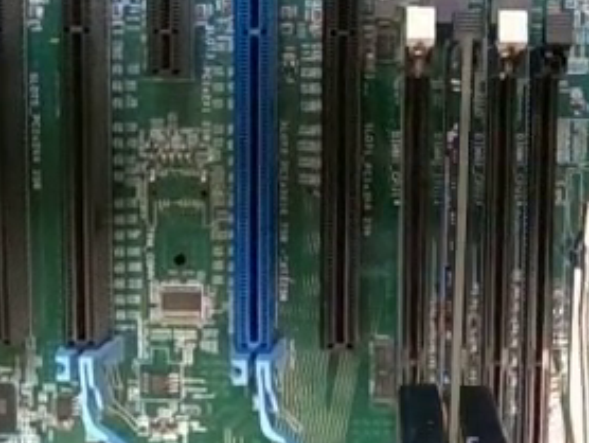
Operator: Point to the ram, then give the depth in cm. If something is missing from the image, reply "N/A".
Robot: (462, 229), 20.0 cm
Operator: Point to a white latch. If something is missing from the image, reply "N/A".
Robot: (418, 26)
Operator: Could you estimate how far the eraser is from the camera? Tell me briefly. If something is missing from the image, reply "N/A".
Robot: N/A
